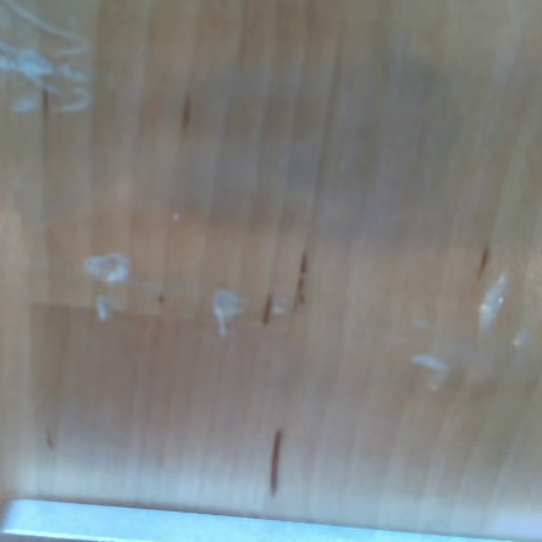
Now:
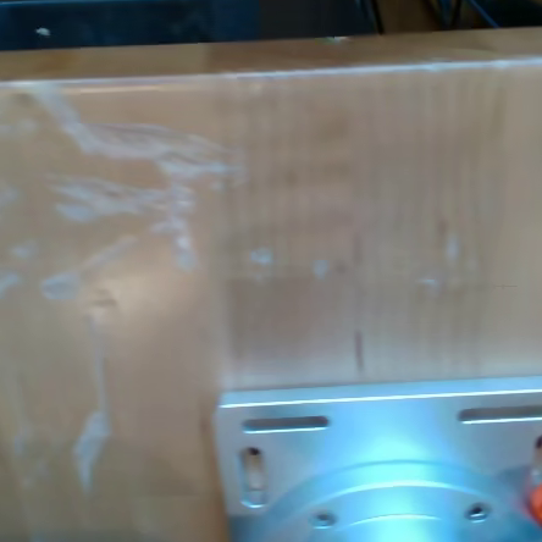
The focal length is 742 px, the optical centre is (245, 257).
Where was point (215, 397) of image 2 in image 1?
[0, 505]
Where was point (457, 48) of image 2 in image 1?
out of view
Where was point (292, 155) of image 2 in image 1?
[196, 63]
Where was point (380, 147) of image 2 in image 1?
[388, 77]
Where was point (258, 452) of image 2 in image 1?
out of view
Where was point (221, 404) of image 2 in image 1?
[3, 526]
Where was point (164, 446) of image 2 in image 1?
out of view
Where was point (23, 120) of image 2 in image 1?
out of view
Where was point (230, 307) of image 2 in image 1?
[38, 353]
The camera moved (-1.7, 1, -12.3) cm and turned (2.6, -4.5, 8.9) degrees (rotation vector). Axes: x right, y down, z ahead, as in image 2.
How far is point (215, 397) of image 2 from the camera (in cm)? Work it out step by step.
In image 1: (0, 505)
Lens distortion: small
Corrected for the turn = (0, 505) rotated by (-2.6, 4.5, -8.9) degrees = (103, 568)
Disparity in y = 568 - 397 = 171 px
Pixels from centre = 568 - 257 = 311 px
Depth = (focal length * move down - pixels from centre * move ahead) / disparity = (742 * 1 - 311 * (-12.3)) / 171 = (742 - (-3825.3)) / 171 = 4567.3 / 171 = 26.7 cm
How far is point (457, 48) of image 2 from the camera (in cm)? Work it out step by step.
In image 1: out of view, so can't triangulate
Depth by eye ≈ 22.3 cm
